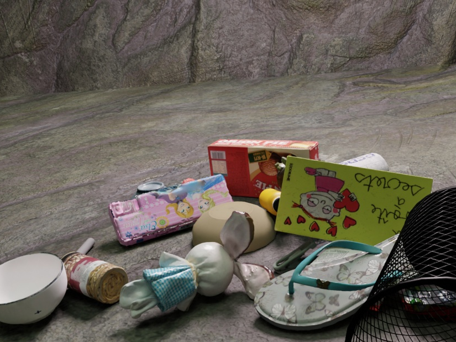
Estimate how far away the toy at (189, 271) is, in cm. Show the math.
Edge pixels: (120, 306), (254, 229)
True size ≈ 21.8 cm
Size in pixels = √((254 − 120)² + (306 − 229)²) = 155 px
Focal length ≈ 510 px
Depth = focal length × true size ÷ size in pixels = 510 × 21.8 ÷ 155 = 71.7 cm
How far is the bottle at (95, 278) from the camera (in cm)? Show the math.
Edge pixels: (61, 258), (128, 282)
True size ≈ 10.5 cm
Size in pixels = √((128 − 61)² + (282 − 258)²) = 71 px
Depth = focal length × true size ÷ size in pixels = 510 × 10.5 ÷ 71 = 75.4 cm
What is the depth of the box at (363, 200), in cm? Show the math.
Edge pixels: (284, 168), (431, 190)
True size ≈ 22.8 cm
Size in pixels = √((431 − 284)² + (190 − 168)²) = 149 px
Depth = focal length × true size ÷ size in pixels = 510 × 22.8 ÷ 149 = 78.0 cm
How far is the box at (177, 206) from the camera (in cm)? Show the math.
Edge pixels: (113, 226), (229, 193)
True size ≈ 22.8 cm
Size in pixels = √((229 − 113)² + (226 − 193)²) = 121 px
Depth = focal length × true size ÷ size in pixels = 510 × 22.8 ÷ 121 = 96.1 cm
